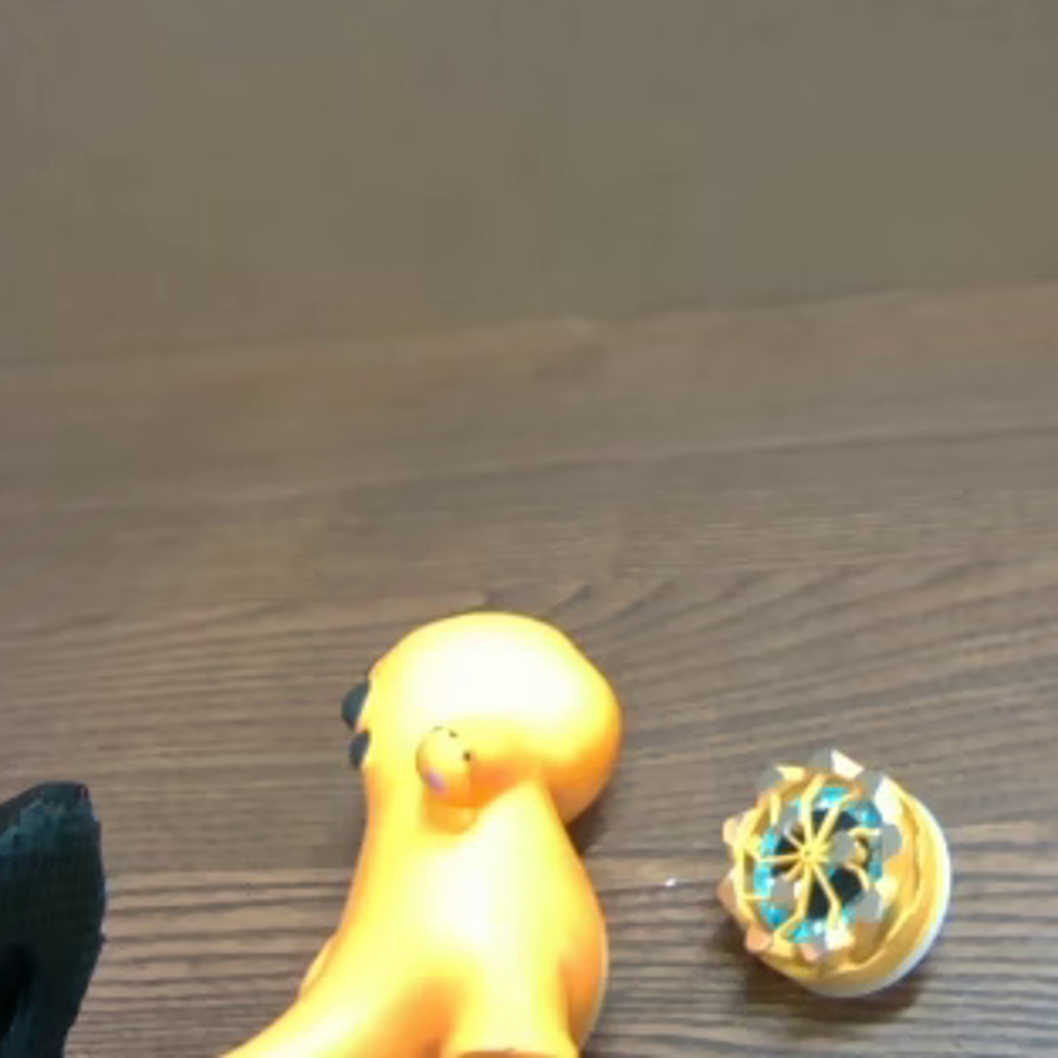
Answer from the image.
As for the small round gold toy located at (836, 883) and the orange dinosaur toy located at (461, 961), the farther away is the small round gold toy.
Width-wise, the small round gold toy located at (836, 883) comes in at 4.9 centimetres.
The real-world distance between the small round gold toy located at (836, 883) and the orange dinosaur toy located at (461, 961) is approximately 8.8 centimetres.
